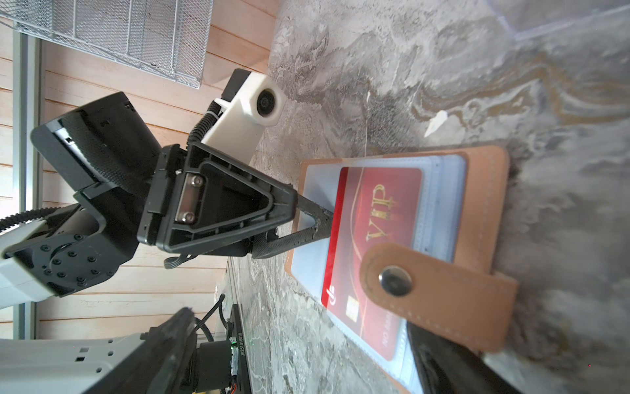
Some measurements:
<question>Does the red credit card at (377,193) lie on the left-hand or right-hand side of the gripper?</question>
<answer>Right</answer>
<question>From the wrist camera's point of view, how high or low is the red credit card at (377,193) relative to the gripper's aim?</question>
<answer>Up 1.4 inches</answer>
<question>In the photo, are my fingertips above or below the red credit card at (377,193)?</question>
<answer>Below</answer>
